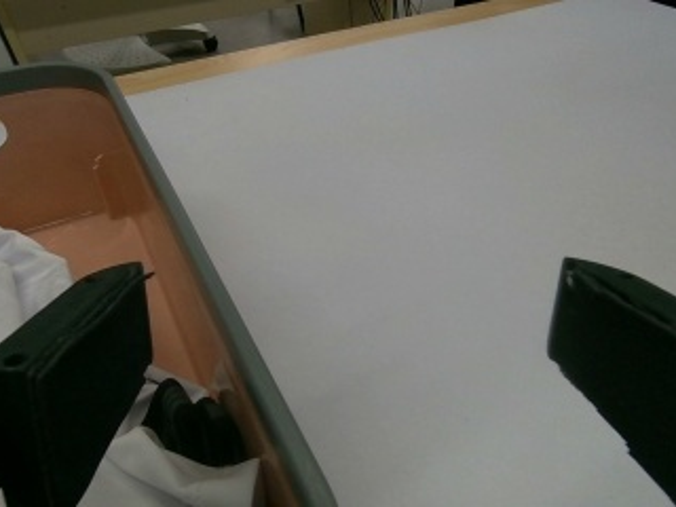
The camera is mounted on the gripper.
Seen from the camera, which is farther off, the point at 400,389 or the point at 639,39? Answer: I think the point at 639,39.
Quick one: the point at 284,68 or the point at 641,22, which is farther out from the camera? Answer: The point at 641,22, it's more distant.
Which is at a greater distance from the camera, the point at 482,148 or the point at 322,374? Answer: The point at 482,148.
How far does the camera sit from the point at 49,339, in centimetres? Answer: 6.1 centimetres.
Please determine how far apart the point at 639,39 and the point at 641,22 are. Report lengths in centimetres. Answer: roughly 5.6 centimetres
